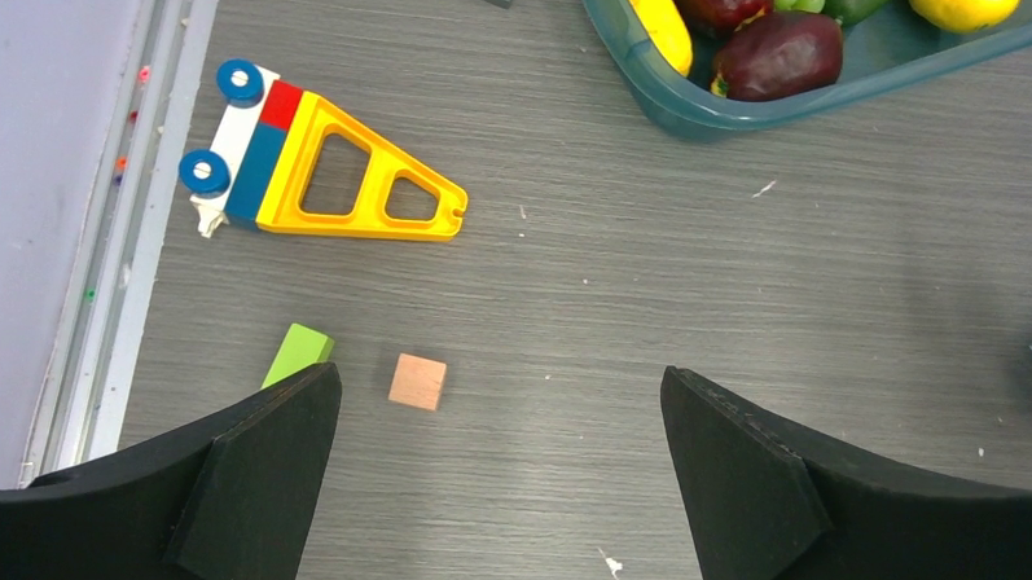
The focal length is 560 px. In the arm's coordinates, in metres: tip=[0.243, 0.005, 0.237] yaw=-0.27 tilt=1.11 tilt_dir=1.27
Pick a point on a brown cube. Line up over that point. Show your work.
Brown cube: pixel (418, 372)
Where the gripper would land: (476, 413)
Gap right in the image: about -0.036 m
Gap up in the image: about 0.023 m
Image right, in the arm's axes = (cos(yaw), sin(yaw)) = (cos(-0.27), sin(-0.27)) = (0.964, -0.267)
Image up, in the arm's axes = (-sin(yaw), cos(yaw)) = (0.267, 0.964)
Move = gap right * image right + gap up * image up = -0.036 * (0.964, -0.267) + 0.023 * (0.267, 0.964) = (-0.029, 0.032) m
Target = tip + move = (0.243, 0.005) + (-0.029, 0.032) = (0.214, 0.037) m
Distance to move = sqrt((-0.029)^2 + 0.032^2) = 0.043 m
Lined up already (within 0.02 m)? 0.043 >= 0.02, so no
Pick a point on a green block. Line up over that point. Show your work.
Green block: pixel (304, 348)
Where the gripper would land: (476, 413)
Gap right in the image: about -0.108 m
Gap up in the image: about 0.038 m
Image right, in the arm's axes = (cos(yaw), sin(yaw)) = (cos(-0.27), sin(-0.27)) = (0.964, -0.267)
Image up, in the arm's axes = (-sin(yaw), cos(yaw)) = (0.267, 0.964)
Move = gap right * image right + gap up * image up = -0.108 * (0.964, -0.267) + 0.038 * (0.267, 0.964) = (-0.094, 0.065) m
Target = tip + move = (0.243, 0.005) + (-0.094, 0.065) = (0.149, 0.070) m
Distance to move = sqrt((-0.094)^2 + 0.065^2) = 0.114 m
Lined up already (within 0.02 m)? 0.114 >= 0.02, so no
